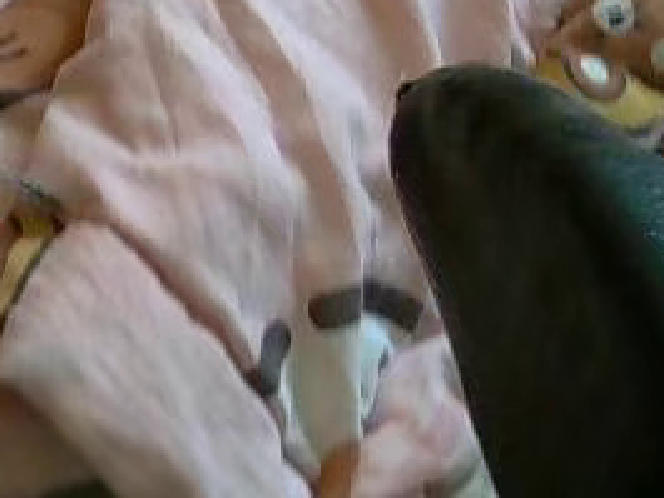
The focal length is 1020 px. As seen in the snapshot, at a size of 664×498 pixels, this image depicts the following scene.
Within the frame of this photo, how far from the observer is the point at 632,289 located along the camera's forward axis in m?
0.067

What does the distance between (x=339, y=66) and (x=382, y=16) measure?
1.01 inches

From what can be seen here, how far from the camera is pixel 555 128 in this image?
0.080 m

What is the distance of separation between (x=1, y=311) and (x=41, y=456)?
0.051 m

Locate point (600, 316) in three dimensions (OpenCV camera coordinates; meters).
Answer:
(0.017, 0.004, 0.069)

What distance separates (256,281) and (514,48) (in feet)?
0.402

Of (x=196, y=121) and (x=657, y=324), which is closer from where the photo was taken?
(x=657, y=324)

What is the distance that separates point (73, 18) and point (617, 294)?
30.0cm

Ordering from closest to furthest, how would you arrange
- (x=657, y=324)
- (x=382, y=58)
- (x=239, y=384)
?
(x=657, y=324), (x=239, y=384), (x=382, y=58)

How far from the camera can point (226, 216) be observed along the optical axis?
0.858ft

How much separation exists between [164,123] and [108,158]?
19mm

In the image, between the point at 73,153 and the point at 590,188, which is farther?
the point at 73,153

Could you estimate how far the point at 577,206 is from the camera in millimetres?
72

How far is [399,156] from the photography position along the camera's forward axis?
110mm

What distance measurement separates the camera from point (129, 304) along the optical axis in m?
0.240

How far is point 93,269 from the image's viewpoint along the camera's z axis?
240 mm

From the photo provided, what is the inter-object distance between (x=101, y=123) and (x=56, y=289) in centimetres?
5.5

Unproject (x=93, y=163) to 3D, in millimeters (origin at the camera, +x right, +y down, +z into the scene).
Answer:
(-63, -22, 258)

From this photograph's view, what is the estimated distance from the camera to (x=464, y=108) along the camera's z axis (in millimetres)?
92

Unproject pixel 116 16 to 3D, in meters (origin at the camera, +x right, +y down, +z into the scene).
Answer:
(-0.065, -0.070, 0.292)

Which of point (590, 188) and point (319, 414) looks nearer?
point (590, 188)

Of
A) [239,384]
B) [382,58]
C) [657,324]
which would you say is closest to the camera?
[657,324]

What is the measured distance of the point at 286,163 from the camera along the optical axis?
27.7 centimetres
